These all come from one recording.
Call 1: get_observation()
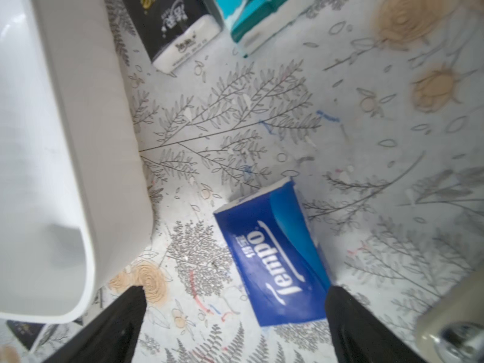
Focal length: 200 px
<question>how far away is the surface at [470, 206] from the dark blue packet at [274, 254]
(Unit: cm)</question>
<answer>roughly 10.6 centimetres</answer>
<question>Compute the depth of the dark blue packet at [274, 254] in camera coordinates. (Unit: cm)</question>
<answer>roughly 11.4 centimetres</answer>
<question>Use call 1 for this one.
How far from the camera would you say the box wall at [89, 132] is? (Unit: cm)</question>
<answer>roughly 11.9 centimetres</answer>
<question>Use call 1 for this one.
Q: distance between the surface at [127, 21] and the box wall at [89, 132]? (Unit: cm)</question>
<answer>roughly 9.4 centimetres</answer>
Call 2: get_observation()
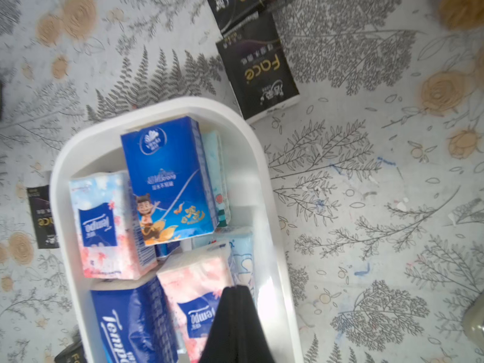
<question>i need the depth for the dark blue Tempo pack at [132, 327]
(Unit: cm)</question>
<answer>roughly 14.6 centimetres</answer>
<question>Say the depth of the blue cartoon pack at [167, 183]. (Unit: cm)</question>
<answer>roughly 13.1 centimetres</answer>
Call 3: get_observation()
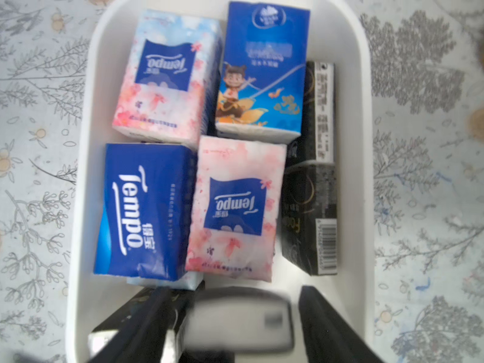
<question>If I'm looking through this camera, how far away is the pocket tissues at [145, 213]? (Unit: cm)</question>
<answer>roughly 11.2 centimetres</answer>
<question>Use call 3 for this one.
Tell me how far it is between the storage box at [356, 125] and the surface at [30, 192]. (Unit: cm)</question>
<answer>roughly 26.1 centimetres</answer>
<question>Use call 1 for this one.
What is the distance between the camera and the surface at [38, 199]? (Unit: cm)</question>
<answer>roughly 20.3 centimetres</answer>
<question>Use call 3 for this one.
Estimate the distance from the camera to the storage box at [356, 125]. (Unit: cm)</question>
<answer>roughly 11.9 centimetres</answer>
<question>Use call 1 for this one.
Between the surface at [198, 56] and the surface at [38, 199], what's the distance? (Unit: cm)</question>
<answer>roughly 21.5 centimetres</answer>
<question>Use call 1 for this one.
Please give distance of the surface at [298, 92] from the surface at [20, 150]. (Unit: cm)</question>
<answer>roughly 26.8 centimetres</answer>
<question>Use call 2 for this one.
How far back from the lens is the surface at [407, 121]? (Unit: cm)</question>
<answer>roughly 16.1 centimetres</answer>
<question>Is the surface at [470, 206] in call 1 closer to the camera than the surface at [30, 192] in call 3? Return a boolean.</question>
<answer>true</answer>
